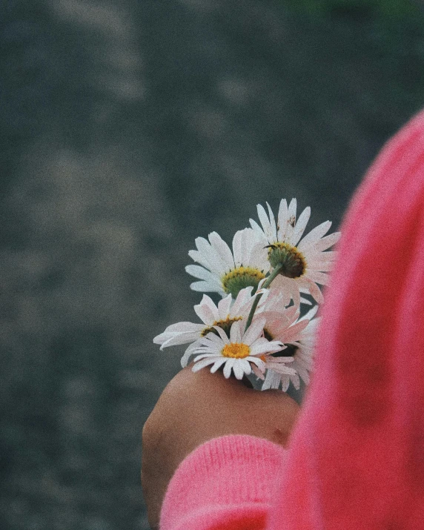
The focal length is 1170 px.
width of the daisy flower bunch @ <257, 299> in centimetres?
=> 10.3
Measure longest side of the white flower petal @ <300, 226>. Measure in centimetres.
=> 2.3
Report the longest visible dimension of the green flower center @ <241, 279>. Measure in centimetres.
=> 2.4
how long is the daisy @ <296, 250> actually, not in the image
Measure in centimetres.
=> 6.3
